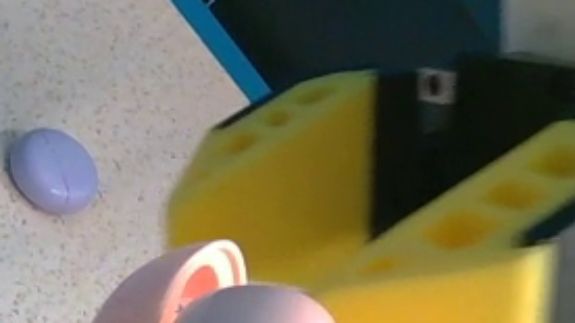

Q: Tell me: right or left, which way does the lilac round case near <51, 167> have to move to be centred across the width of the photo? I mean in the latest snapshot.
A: right
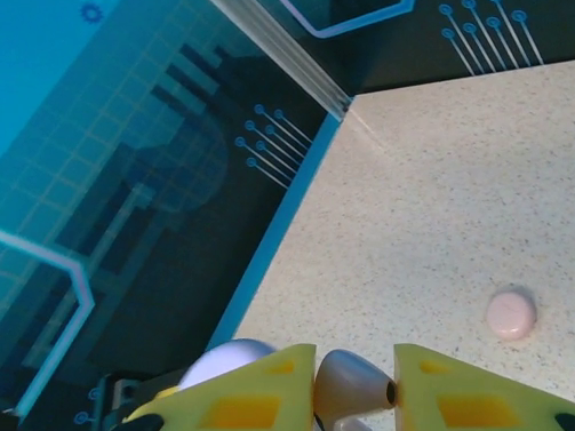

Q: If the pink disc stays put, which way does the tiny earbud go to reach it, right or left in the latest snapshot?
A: right
